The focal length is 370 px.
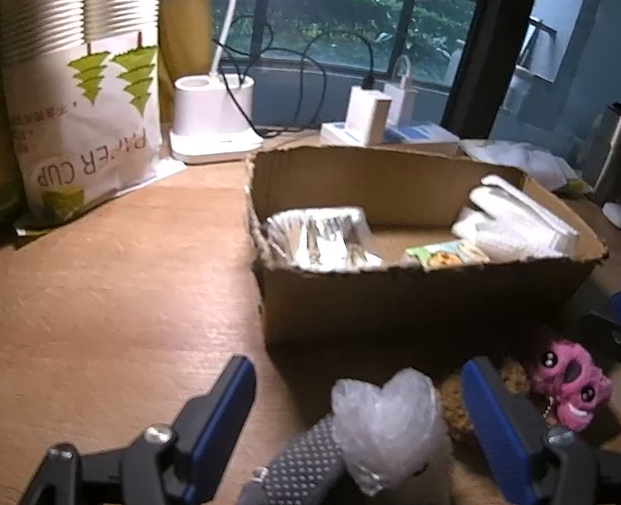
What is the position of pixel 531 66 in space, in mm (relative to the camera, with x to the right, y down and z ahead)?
(1394, -1249, 1837)

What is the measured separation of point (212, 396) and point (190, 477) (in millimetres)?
28

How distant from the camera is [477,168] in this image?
11.74 inches

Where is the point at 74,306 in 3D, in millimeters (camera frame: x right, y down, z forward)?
(-161, 33, 208)

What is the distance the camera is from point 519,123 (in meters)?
1.893

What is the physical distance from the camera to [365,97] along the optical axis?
37.2cm

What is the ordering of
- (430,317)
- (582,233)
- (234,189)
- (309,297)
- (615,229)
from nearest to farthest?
(309,297) → (430,317) → (582,233) → (234,189) → (615,229)

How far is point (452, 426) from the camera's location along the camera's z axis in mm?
158

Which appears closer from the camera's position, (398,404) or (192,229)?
(398,404)

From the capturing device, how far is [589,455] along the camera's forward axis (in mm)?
55

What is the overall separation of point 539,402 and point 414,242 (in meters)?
0.164

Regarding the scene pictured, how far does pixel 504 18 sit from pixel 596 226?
35.8 centimetres

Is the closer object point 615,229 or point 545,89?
point 615,229

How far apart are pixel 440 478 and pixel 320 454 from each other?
2.10 inches

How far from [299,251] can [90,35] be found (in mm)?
241

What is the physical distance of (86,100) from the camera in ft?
0.747

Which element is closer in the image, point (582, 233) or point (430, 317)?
point (430, 317)

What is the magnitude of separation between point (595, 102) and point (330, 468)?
2.305 metres

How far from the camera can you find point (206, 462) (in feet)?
0.242

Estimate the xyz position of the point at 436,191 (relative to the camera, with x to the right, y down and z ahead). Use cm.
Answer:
(10.9, -5.5, 30.4)

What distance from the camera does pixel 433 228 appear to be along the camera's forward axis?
31.9 centimetres

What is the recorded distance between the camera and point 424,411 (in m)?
0.127

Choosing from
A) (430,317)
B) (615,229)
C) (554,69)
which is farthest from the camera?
(554,69)
